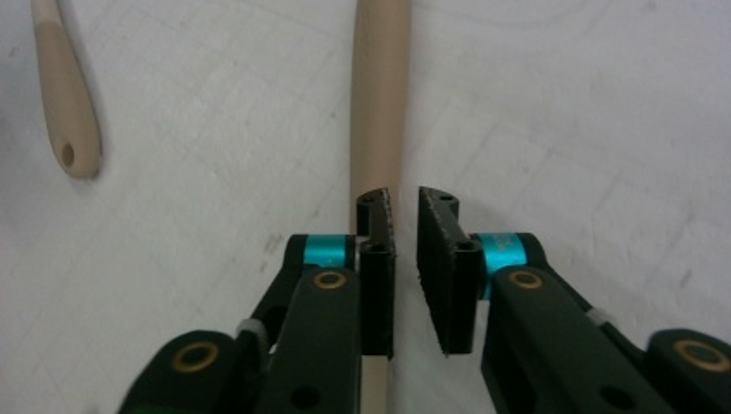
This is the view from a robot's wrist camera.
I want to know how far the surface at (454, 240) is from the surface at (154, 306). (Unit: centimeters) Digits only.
14.0

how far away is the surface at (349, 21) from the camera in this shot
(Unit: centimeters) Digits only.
16.1

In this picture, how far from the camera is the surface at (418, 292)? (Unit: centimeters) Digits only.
11.8

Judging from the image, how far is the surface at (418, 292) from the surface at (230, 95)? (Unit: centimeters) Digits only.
12.7

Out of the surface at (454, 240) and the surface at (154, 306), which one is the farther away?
surface at (154, 306)

